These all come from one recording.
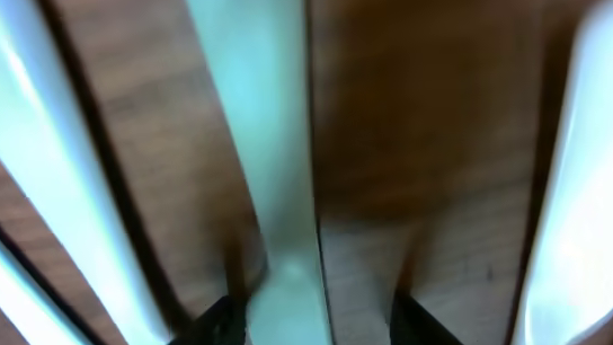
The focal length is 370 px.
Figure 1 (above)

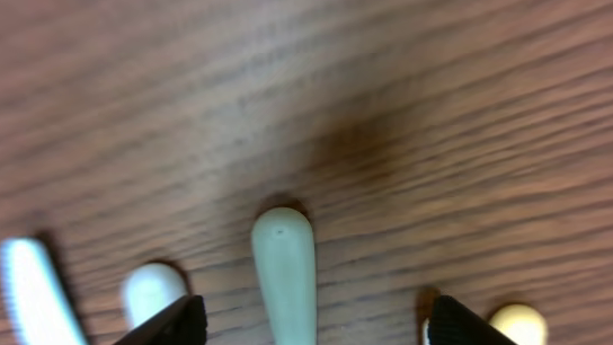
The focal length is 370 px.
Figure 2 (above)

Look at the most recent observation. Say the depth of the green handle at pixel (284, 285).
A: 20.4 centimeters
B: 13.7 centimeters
B
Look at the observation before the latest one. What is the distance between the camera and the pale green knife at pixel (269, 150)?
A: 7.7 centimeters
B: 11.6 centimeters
A
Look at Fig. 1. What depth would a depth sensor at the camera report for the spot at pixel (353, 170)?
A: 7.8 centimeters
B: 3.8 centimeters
A
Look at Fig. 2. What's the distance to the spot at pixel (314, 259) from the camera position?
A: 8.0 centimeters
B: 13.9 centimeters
B
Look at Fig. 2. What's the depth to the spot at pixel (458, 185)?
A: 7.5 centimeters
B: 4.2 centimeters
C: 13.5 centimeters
C
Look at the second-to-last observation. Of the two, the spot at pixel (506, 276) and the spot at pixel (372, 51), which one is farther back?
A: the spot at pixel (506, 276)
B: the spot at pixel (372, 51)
A
